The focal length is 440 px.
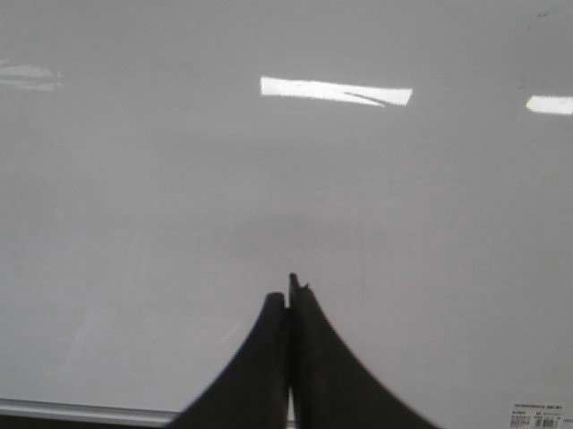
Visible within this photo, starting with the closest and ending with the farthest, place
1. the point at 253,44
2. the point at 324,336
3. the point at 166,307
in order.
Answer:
1. the point at 324,336
2. the point at 253,44
3. the point at 166,307

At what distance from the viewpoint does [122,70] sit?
370 mm

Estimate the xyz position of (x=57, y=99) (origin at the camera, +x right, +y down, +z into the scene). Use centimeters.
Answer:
(-19.1, -8.9, 37.7)

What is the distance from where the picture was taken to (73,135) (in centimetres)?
38.1

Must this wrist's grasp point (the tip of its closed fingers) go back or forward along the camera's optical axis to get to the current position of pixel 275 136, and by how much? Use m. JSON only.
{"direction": "forward", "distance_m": 0.259}

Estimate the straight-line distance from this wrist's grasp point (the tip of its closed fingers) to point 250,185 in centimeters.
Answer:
27.4

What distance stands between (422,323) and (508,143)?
0.17 m

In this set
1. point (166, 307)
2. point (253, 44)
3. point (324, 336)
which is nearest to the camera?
point (324, 336)

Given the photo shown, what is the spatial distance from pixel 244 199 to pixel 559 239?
27.3 cm

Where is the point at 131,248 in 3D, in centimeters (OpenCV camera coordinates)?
(-13.7, 3.9, 39.8)

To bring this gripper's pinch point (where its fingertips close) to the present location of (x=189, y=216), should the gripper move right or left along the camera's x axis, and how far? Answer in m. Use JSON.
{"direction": "left", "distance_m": 0.087}

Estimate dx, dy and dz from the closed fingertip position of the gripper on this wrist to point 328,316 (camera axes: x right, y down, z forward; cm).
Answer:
(3.8, 7.2, 29.0)

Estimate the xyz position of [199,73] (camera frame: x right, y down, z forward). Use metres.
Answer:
(-0.071, -0.109, 0.368)

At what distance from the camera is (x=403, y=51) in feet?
1.18

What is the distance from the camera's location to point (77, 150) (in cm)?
38.4

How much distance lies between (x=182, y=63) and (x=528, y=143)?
29.5 cm

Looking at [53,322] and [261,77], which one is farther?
[53,322]

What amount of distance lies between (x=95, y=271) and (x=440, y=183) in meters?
0.32

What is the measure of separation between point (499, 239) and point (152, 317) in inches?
12.53

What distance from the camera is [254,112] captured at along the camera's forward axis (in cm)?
37.2

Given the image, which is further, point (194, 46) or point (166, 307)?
point (166, 307)

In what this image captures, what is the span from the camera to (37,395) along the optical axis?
432 millimetres

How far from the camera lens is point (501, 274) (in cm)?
39.2

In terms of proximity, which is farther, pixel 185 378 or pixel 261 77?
pixel 185 378

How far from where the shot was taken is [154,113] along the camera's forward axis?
1.232ft

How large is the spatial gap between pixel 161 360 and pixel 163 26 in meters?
0.30

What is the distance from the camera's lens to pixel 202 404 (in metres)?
0.07
